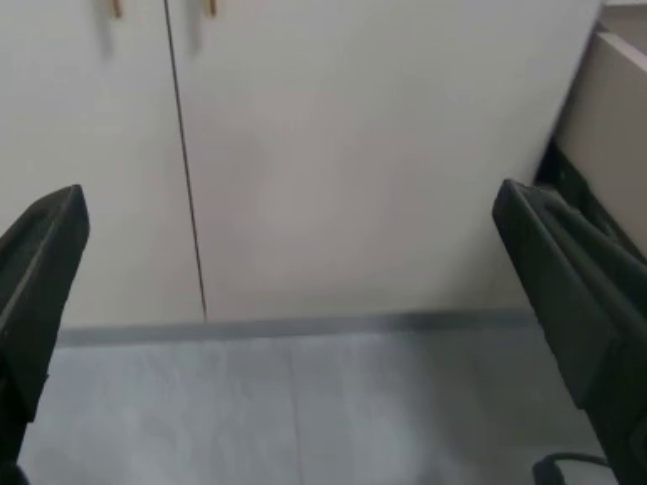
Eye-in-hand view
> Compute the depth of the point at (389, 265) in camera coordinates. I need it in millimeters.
Close to 764 mm.
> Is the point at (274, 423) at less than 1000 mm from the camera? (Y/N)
Y.
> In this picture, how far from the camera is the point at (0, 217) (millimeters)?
It's roughly 593 mm from the lens.
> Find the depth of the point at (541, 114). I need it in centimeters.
I'd estimate 62.3 cm.
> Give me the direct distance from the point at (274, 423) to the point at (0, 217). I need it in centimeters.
Roughly 48.4 cm.
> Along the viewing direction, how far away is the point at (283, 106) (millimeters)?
It's 559 mm away.
